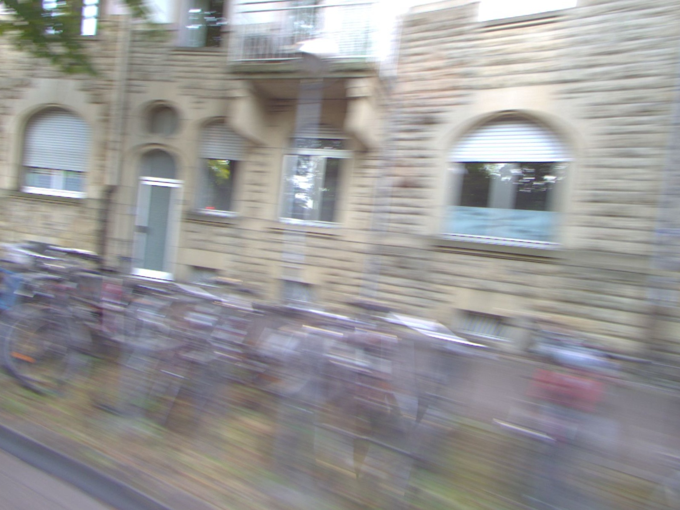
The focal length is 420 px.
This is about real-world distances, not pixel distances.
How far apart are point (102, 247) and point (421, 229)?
7202 millimetres

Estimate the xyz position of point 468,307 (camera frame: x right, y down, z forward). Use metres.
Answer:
(2.09, 0.83, 6.73)

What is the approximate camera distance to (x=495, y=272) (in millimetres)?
6496

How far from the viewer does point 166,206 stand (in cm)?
978

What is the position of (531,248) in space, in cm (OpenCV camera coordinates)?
(287, -9, 620)

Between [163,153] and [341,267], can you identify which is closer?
[341,267]

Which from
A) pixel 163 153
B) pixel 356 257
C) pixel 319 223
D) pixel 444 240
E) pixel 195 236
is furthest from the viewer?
pixel 163 153

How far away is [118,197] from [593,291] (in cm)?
965

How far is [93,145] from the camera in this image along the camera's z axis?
997 centimetres

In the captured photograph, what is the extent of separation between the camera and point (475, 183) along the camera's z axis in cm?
921

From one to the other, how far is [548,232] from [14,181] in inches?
472

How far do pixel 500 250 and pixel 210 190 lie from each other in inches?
268

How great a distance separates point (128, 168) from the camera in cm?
976

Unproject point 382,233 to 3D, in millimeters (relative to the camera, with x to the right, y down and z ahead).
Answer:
(771, -376, 7563)

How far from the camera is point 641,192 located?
565 centimetres

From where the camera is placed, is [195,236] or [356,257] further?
[195,236]

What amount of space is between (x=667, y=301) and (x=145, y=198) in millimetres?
10128

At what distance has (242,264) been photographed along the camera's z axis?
8.85m

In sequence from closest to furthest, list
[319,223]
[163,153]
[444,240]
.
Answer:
[444,240], [319,223], [163,153]

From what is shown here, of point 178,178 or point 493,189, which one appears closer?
point 178,178

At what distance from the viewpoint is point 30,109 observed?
10.4 metres

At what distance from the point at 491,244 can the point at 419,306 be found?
155 centimetres

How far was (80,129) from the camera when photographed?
10.3 m
